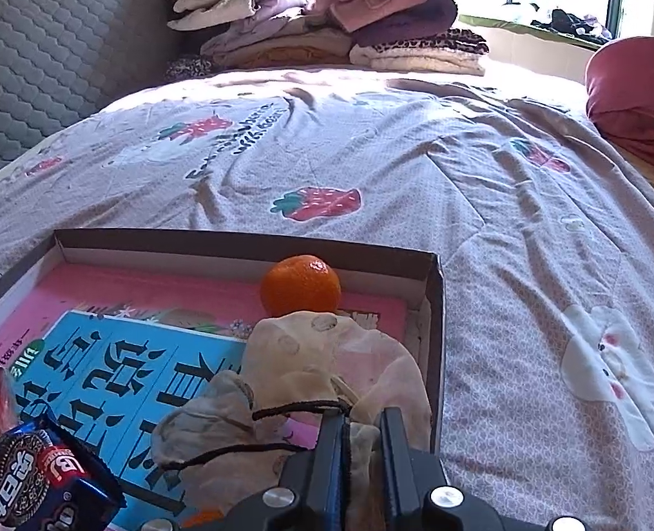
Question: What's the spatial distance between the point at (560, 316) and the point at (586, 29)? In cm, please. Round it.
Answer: 301

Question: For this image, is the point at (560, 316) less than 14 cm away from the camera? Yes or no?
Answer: no

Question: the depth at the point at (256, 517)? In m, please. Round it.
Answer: 0.07

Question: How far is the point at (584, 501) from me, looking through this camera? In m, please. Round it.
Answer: 0.11

